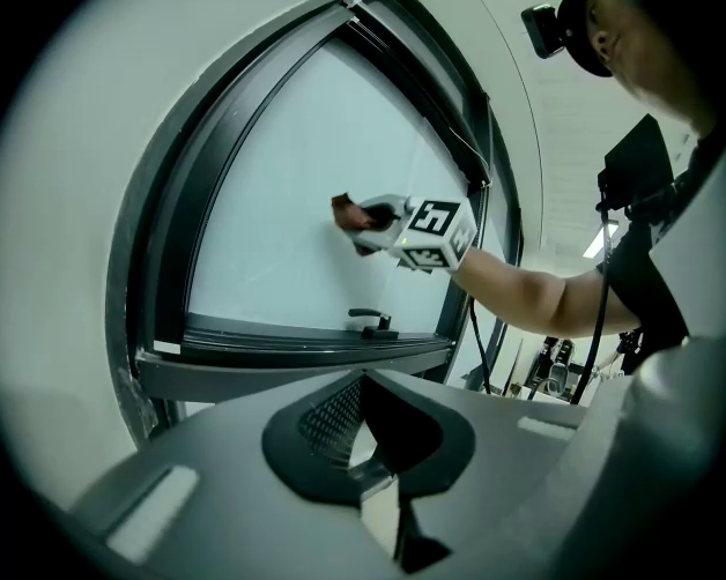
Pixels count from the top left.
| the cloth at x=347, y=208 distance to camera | 25.6 centimetres |
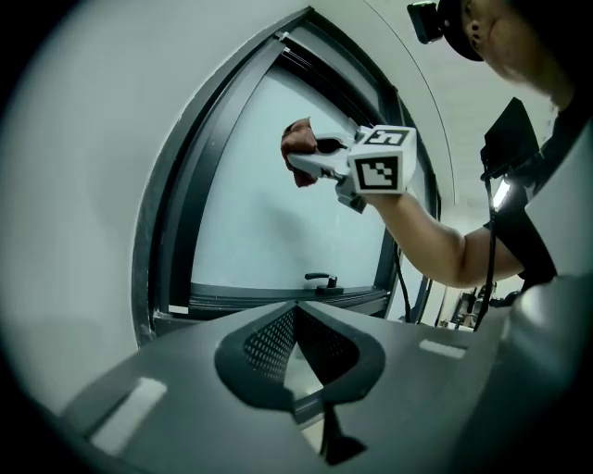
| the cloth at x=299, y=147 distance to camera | 20.9 centimetres |
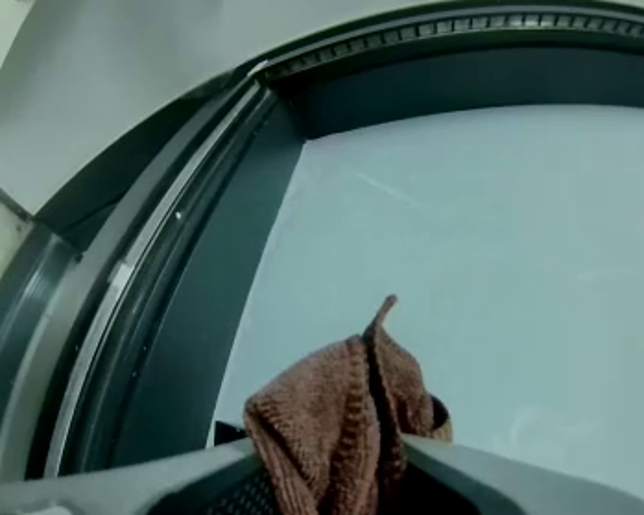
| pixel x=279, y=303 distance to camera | 17.2 centimetres |
